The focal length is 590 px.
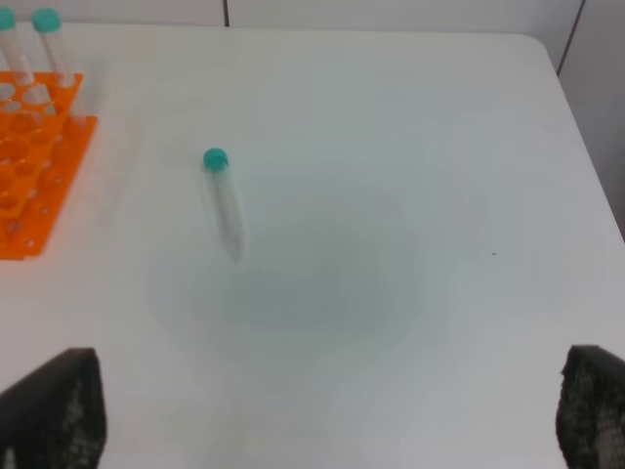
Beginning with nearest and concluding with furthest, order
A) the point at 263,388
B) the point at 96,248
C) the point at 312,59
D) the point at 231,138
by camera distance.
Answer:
the point at 263,388 < the point at 96,248 < the point at 231,138 < the point at 312,59

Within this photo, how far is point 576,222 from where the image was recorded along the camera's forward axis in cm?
51.3

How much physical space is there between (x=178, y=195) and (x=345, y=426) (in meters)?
0.245

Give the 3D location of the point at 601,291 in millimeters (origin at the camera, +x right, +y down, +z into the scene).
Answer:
(222, 44, 465)

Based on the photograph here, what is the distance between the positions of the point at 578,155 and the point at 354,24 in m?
0.295

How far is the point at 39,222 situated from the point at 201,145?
0.158 m

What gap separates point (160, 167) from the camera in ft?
1.757

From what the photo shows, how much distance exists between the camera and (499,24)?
0.700m

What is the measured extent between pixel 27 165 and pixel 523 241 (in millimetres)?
400

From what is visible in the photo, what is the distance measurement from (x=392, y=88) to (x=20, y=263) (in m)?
0.393

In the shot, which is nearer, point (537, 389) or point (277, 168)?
point (537, 389)

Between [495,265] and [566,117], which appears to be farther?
[566,117]

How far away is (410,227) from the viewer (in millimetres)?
501

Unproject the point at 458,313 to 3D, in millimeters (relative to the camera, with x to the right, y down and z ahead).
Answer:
(108, 58, 447)

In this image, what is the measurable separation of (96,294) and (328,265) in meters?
0.176

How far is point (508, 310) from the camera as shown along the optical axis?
17.74 inches

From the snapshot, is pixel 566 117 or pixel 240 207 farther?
pixel 566 117

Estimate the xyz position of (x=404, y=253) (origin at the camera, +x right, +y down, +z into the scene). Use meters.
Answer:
(0.073, 0.015, 0.482)

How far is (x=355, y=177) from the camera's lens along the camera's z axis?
0.539m

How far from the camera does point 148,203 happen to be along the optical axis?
506mm

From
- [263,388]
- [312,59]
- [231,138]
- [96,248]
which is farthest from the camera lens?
[312,59]

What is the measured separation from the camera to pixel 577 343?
433 millimetres

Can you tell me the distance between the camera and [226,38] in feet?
2.229
